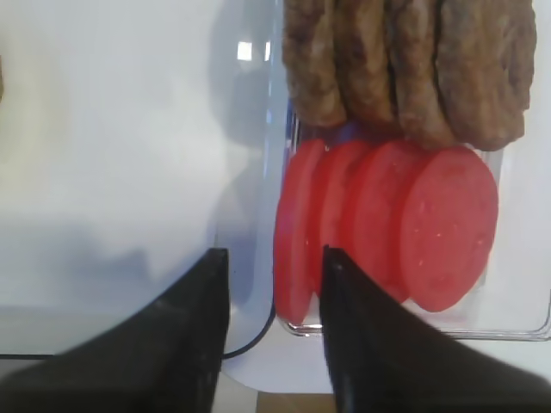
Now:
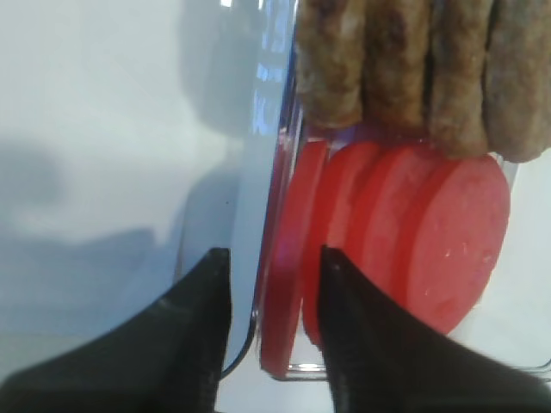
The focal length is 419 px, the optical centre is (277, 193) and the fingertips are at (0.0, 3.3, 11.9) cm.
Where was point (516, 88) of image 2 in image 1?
[461, 84]
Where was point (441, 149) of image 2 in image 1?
[414, 140]
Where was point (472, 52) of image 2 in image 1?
[418, 60]
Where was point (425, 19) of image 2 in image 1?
[380, 40]
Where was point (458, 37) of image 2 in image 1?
[406, 50]
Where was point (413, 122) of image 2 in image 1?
[386, 119]
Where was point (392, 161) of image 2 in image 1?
[375, 152]
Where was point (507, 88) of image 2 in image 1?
[455, 85]
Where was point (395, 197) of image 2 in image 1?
[382, 182]
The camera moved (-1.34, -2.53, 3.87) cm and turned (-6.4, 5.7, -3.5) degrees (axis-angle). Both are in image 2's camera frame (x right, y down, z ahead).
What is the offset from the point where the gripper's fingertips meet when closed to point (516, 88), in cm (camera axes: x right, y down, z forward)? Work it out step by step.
In image 1: (461, 84)
Lens distortion: small
Without the rotation = (461, 84) rotated by (6.4, -5.7, 3.5) degrees = (426, 48)
Shift in x = 426 - 516 = -90 px
Pixels from centre = 426 - 277 = 149 px
Depth = (focal length × move right - pixels from centre × move ahead) / shift = (419 × (-1.34) - 149 × 3.87) / (-90) = (-561.46 - 576.63) / (-90) = -1138.09 / (-90) = 12.6 cm
Right of the camera = (x - centre x) × depth / focal length = (516 - 277) × 12.6 / 419 = 7.2 cm
Down from the camera = (y - centre y) × depth / focal length = (88 - 193) × 12.6 / 419 = -3.2 cm
Offset = (right, down, depth) - fingertips = (7.2, -3.2, 12.6) - (0.0, 3.3, 11.9) = (7.2, -6.5, 0.7) cm
Is that point where the fingertips would close? no
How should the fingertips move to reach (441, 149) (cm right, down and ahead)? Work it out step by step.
In image 1: (414, 140)
Lens distortion: small
Without the rotation = (414, 140) rotated by (6.4, -5.7, 3.5) degrees = (376, 101)
Shift in x = 376 - 441 = -65 px
Pixels from centre = 376 - 277 = 99 px
Depth = (focal length × move right - pixels from centre × move ahead) / shift = (419 × (-1.34) - 99 × 3.87) / (-65) = (-561.46 - 383.13) / (-65) = -944.59 / (-65) = 14.5 cm
Right of the camera = (x - centre x) × depth / focal length = (441 - 277) × 14.5 / 419 = 5.7 cm
Down from the camera = (y - centre y) × depth / focal length = (149 - 193) × 14.5 / 419 = -1.5 cm
Offset = (right, down, depth) - fingertips = (5.7, -1.5, 14.5) - (0.0, 3.3, 11.9) = (5.7, -4.8, 2.6) cm
Is that point where the fingertips would close? no
